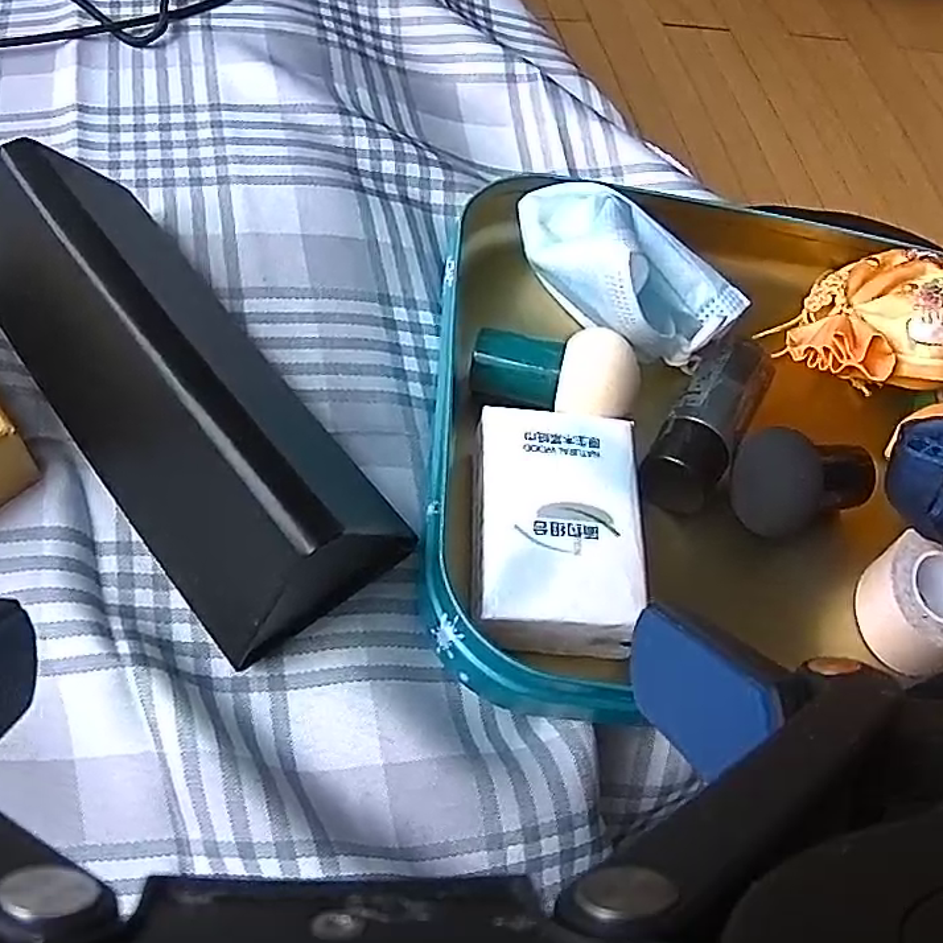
Query: The face mask length?
Result: I'd put the face mask at 3.2 inches.
Query: I need the actual distance from the face mask at pixel (598,254) to the foam-tipped microphone at pixel (782,486), not the on-screen one.
Result: Roughly 3.9 inches in a straight line.
Query: For this image, determine the depth of the face mask.
Result: Its depth is about 12.3 inches.
